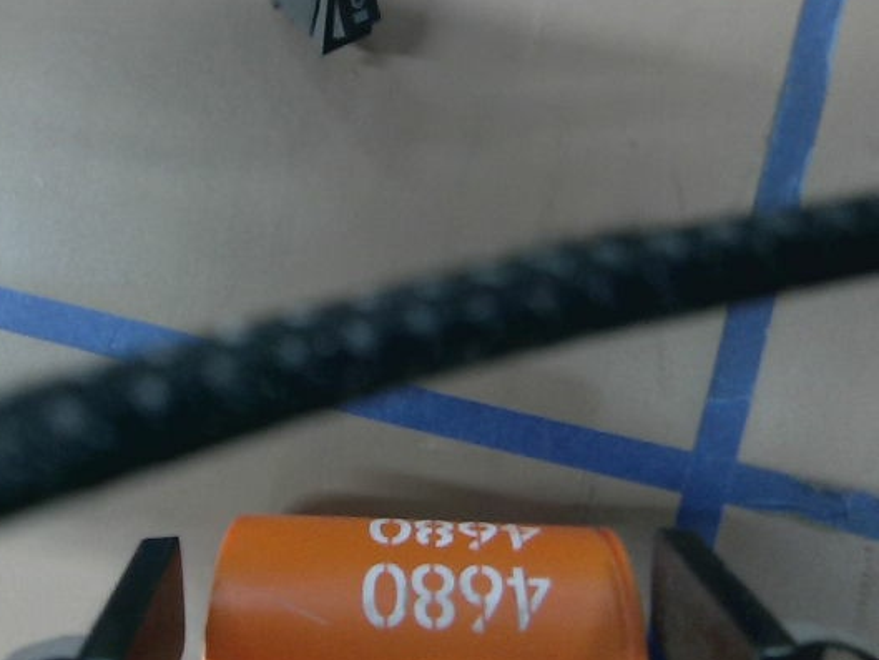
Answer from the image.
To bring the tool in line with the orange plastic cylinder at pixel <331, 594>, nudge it left.
